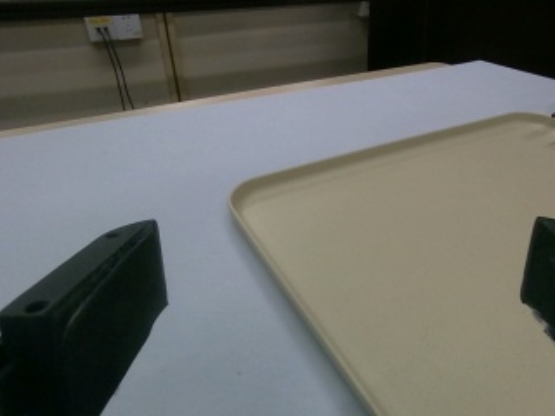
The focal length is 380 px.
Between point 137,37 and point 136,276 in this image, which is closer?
point 136,276

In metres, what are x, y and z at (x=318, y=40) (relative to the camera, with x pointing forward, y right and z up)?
(1.642, 0.182, 0.735)

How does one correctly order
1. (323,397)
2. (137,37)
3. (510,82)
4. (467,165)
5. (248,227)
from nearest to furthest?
(323,397), (248,227), (467,165), (510,82), (137,37)

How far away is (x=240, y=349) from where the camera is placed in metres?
0.191

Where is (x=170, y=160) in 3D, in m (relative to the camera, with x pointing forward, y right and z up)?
(0.370, -0.101, 0.046)

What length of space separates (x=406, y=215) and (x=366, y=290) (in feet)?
0.276

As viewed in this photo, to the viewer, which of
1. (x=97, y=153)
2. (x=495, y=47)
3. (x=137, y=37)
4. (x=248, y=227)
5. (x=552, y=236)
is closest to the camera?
(x=552, y=236)

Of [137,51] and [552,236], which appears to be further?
[137,51]

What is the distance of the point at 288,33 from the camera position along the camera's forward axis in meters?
1.584

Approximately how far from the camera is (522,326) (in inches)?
7.39

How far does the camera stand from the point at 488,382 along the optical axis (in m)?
0.165

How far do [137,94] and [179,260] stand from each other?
4.593 feet

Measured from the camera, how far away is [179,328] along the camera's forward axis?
0.204 meters

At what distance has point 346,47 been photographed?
170.4cm

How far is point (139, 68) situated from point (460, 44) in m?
1.136

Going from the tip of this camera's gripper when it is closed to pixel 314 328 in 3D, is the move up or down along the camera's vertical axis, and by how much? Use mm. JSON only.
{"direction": "down", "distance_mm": 52}

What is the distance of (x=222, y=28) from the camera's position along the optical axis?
4.878 feet

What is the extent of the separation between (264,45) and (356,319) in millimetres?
1559

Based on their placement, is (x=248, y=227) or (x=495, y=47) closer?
(x=248, y=227)

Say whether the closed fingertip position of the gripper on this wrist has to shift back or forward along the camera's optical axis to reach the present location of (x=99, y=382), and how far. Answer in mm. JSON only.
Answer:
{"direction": "back", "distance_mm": 44}

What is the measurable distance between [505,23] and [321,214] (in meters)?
1.103

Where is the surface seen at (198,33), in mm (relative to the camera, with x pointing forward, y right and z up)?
(1463, -299, 667)

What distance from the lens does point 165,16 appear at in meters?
1.394

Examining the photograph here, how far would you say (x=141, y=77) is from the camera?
1.455 metres

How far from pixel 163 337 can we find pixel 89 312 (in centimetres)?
14.5

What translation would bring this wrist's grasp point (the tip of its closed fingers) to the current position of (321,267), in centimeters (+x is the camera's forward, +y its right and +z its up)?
(12.1, 1.0, -3.0)

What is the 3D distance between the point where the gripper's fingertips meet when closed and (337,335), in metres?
0.099
